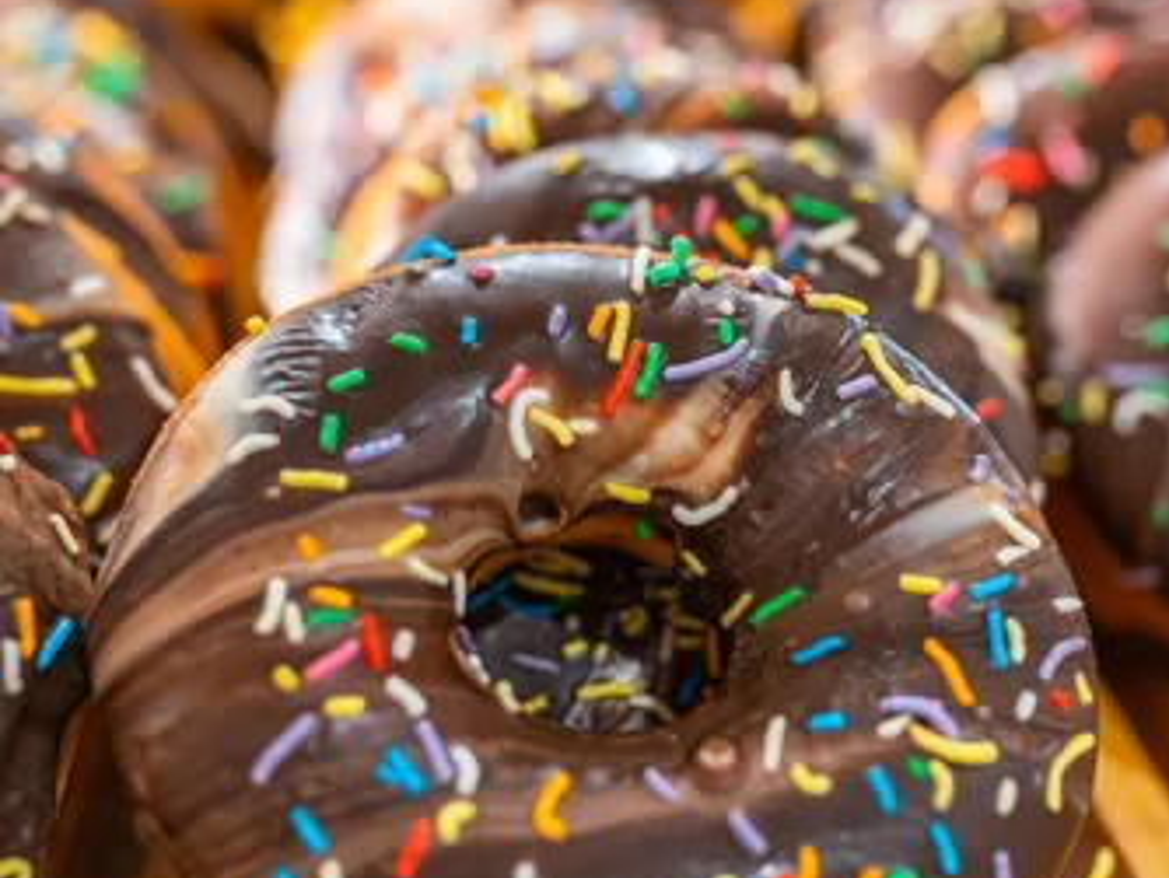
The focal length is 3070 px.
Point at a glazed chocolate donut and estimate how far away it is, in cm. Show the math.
Pixel: (547, 827)
Opposite edges: (106, 582), (1086, 778)
Size in pixels = sqrt((1086 - 106)^2 + (778 - 582)^2) = 999 px
True size ≈ 8.9 cm
Depth = focal length * true size / size in pixels = 3070 * 8.9 / 999 = 27.4 cm
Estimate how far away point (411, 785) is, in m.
0.267
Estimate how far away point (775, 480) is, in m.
0.284
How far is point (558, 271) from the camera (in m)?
0.287
